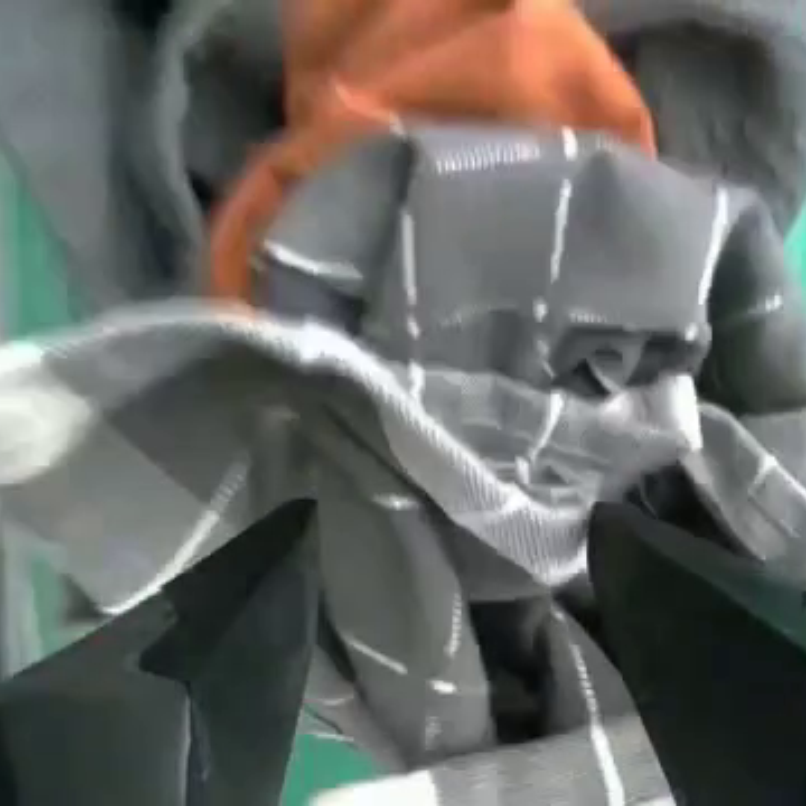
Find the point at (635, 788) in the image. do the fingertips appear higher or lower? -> Higher.
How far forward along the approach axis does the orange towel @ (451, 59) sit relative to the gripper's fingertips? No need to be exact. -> 0.04 meters.
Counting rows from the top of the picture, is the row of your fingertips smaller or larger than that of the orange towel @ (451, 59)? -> Larger.
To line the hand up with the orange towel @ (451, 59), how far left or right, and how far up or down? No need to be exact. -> 0.00 meters to the left, 0.07 meters up.
